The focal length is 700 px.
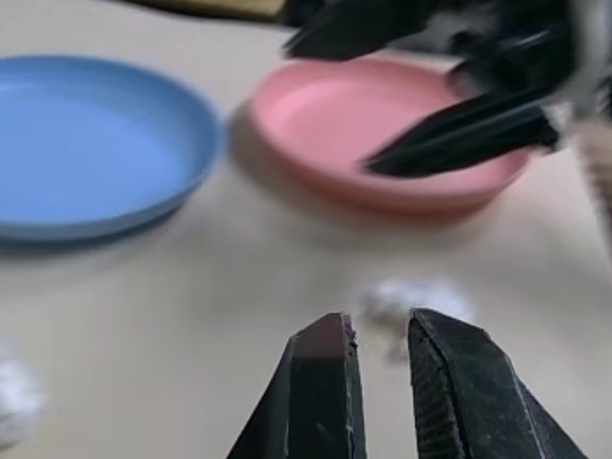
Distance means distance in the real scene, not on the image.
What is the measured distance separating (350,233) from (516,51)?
143 millimetres

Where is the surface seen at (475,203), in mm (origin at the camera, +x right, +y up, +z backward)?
(106, 16, -433)

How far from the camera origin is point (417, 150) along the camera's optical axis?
271mm

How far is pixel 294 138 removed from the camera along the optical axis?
0.476 m

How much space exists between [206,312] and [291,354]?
0.258 m

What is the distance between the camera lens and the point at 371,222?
0.414 metres

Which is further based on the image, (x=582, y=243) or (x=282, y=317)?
(x=582, y=243)

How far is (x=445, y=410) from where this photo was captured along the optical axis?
71 mm

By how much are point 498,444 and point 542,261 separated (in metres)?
0.360

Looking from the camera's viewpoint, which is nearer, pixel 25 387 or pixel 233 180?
pixel 25 387

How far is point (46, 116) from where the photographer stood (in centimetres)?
45.4

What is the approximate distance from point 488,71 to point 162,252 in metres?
0.185

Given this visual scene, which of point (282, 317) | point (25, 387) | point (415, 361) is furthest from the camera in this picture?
point (282, 317)

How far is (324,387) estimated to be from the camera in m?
0.074

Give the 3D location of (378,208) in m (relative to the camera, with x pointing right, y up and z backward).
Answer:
(0.044, 0.012, -0.420)

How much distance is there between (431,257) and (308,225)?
0.237ft

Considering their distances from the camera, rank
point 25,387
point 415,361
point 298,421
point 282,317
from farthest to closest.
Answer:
point 282,317, point 25,387, point 415,361, point 298,421

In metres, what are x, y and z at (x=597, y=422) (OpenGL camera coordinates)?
(0.133, -0.089, -0.309)

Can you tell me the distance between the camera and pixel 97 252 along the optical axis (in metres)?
0.361

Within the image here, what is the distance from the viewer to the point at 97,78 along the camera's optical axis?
48.6cm

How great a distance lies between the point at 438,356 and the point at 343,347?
0.038ft

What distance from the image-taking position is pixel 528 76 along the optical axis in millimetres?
303
